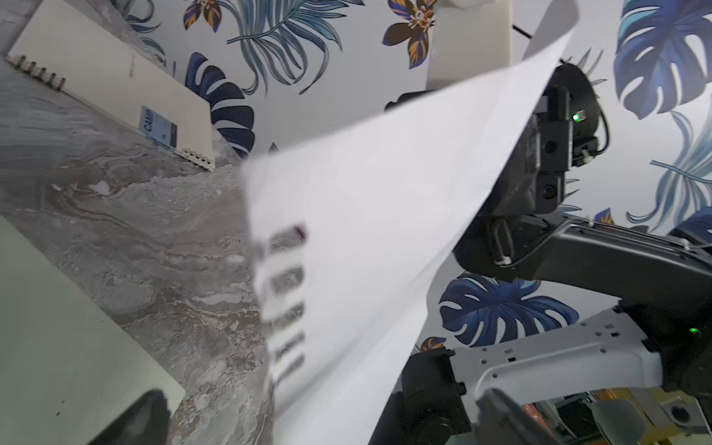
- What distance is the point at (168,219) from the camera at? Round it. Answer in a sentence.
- The point at (168,219) sits about 41 centimetres away.
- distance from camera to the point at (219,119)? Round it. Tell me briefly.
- Close to 69 centimetres.
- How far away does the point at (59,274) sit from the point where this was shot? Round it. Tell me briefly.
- About 27 centimetres from the camera.
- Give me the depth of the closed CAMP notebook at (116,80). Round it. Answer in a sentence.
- I'd say 46 centimetres.
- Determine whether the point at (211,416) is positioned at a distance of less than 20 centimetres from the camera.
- No
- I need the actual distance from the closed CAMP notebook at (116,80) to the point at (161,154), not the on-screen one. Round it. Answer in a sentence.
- The distance is about 12 centimetres.
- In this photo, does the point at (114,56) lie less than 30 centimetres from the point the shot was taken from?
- No
